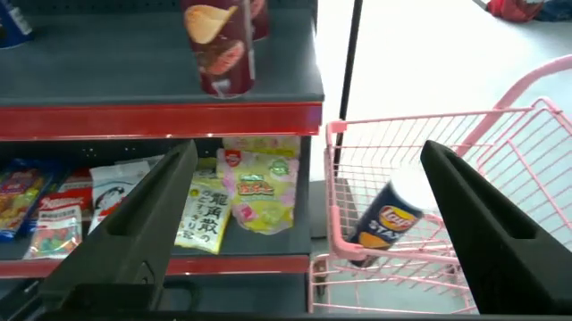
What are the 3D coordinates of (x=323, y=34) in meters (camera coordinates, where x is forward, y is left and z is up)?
(2.470, -0.342, 1.090)

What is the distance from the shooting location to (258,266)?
660mm

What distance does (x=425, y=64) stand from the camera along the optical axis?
2248 millimetres

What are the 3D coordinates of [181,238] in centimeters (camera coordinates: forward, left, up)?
(65.3, 22.8, -17.2)

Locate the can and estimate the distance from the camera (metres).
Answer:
[391,222], 0.414 metres

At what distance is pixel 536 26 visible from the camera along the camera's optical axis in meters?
2.634

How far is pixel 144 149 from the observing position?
80.0 cm

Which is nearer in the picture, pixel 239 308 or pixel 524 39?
pixel 239 308

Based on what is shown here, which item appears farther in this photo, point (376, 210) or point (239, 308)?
point (239, 308)

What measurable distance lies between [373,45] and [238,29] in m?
2.395

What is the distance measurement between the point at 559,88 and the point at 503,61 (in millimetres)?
426

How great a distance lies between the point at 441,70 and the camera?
86.66 inches

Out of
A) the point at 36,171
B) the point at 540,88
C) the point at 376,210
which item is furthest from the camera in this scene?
the point at 540,88

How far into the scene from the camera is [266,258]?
2.141ft

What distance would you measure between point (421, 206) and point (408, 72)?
82.52 inches

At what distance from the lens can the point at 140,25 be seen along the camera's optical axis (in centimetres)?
51.2

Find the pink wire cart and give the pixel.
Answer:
(420,125)

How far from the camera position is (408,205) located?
378mm

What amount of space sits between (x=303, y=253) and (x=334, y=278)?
519 mm
